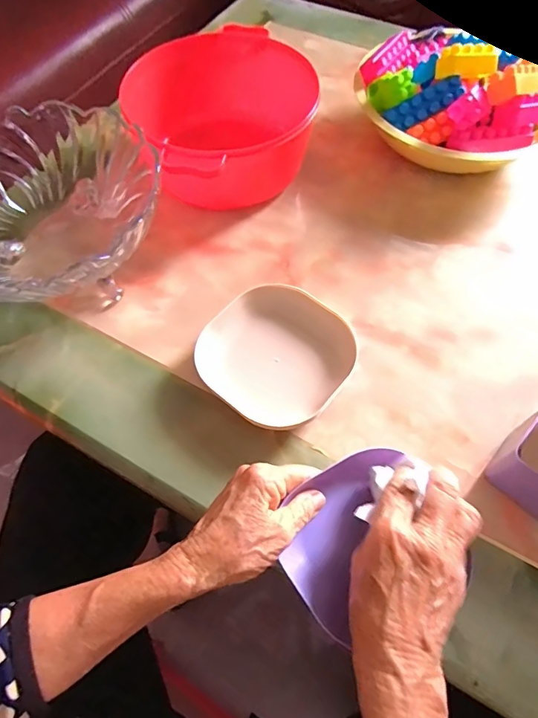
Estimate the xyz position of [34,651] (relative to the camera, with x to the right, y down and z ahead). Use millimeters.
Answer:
(-142, 177, 265)

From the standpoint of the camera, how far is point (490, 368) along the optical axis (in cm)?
41.3

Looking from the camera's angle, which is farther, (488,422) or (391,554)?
(488,422)

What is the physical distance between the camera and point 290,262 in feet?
1.571

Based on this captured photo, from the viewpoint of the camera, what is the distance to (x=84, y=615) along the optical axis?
0.888 feet

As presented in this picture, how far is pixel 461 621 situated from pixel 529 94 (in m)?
0.509

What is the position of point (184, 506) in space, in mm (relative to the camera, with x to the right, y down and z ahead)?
(-71, 123, 366)

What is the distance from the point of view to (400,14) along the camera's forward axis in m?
1.113

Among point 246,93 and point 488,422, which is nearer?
point 488,422

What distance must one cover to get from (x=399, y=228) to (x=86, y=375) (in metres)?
0.371

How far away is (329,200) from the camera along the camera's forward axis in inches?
20.24

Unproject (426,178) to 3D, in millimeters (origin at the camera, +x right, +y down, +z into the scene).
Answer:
(189, -217, 526)

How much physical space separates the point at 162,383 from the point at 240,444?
9.5cm

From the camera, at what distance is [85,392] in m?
0.412

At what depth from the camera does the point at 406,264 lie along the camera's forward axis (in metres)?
0.475

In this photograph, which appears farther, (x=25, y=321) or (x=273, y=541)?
(x=25, y=321)

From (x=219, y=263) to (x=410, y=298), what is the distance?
206mm

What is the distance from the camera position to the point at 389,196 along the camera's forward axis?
0.517 metres

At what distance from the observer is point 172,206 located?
1.730ft

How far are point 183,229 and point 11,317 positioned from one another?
20.6 centimetres

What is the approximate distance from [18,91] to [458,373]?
98.1cm

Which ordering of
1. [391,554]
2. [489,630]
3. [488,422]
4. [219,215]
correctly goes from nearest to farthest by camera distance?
[391,554] → [489,630] → [488,422] → [219,215]

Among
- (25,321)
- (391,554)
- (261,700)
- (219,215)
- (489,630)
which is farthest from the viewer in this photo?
(261,700)
